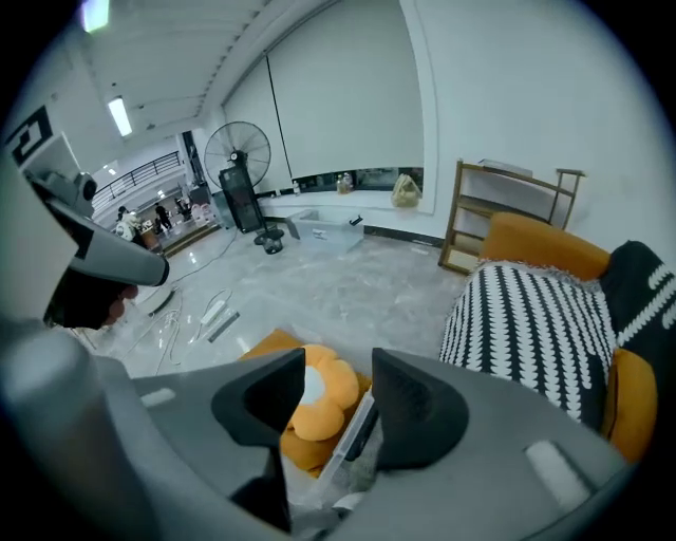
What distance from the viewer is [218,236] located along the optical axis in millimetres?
2780

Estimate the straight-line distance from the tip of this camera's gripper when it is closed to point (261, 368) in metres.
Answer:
0.051

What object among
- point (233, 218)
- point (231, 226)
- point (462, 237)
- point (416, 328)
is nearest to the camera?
point (416, 328)

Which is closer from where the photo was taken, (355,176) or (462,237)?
(462,237)

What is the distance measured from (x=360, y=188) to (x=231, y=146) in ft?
5.168

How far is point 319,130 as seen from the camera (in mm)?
1408

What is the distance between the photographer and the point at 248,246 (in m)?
1.934

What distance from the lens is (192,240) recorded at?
287.1 centimetres

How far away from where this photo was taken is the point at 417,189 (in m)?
1.110

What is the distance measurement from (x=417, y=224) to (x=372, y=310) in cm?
87.3

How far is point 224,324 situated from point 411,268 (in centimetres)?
115.3

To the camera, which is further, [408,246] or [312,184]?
[312,184]

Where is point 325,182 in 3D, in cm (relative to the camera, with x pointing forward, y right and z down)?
(198.1, -13.0, -119.4)

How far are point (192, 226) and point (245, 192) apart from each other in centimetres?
247.1

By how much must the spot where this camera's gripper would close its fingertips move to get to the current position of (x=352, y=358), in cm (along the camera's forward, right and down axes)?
(44.6, 6.9, 27.4)

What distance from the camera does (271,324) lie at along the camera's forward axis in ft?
2.861

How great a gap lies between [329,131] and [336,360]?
1961mm

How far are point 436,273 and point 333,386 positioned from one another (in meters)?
0.975

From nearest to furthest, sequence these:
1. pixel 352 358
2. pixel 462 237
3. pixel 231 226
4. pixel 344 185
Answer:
pixel 352 358 < pixel 462 237 < pixel 344 185 < pixel 231 226

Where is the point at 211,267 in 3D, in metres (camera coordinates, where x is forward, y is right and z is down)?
(1.653, -1.495, -0.041)

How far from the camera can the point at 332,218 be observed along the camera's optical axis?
176.7 cm

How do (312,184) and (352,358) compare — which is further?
(312,184)

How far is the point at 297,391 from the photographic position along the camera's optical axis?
0.080m

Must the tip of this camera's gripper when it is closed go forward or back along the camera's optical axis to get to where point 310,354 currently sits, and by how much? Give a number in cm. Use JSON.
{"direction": "forward", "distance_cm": 38.6}

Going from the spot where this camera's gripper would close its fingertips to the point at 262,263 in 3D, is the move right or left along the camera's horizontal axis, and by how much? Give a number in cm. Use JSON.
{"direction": "left", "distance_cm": 71.1}

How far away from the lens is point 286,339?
2.234 feet

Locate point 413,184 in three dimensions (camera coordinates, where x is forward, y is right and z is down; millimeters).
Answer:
(1086, 607, -677)
